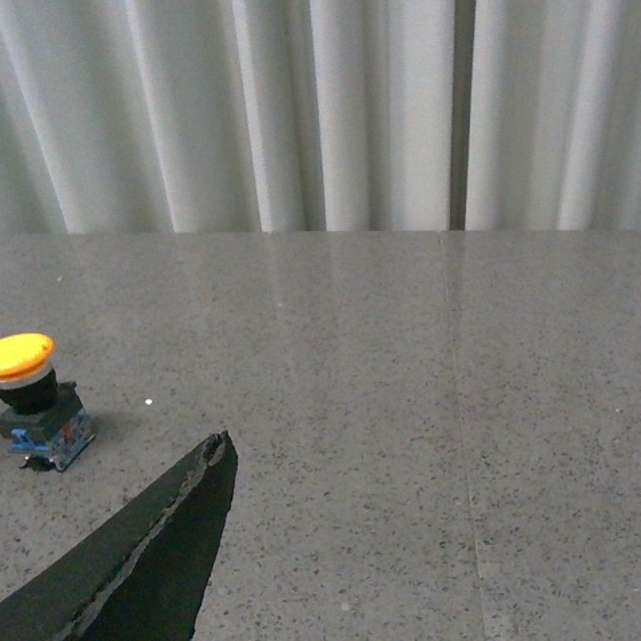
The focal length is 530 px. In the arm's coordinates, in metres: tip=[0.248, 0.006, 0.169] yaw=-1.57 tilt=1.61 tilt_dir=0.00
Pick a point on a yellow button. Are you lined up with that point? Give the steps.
Yellow button: at (27, 398)
Going straight down, the gripper lands: below the image
Gap right in the image: about -0.213 m
Gap up in the image: about 0.162 m
Image right, in the arm's axes = (cos(yaw), sin(yaw)) = (cos(-1.57), sin(-1.57)) = (0.001, -1.000)
Image up, in the arm's axes = (-sin(yaw), cos(yaw)) = (1.000, 0.001)
Move = gap right * image right + gap up * image up = -0.213 * (0.001, -1.000) + 0.162 * (1.000, 0.001) = (0.162, 0.213) m
New position = tip + move = (0.248, 0.006) + (0.162, 0.213) = (0.410, 0.219) m
Length of the move = sqrt(0.162^2 + 0.213^2) = 0.268 m
Lined up (within 0.02 m)? 0.268 >= 0.02, so no
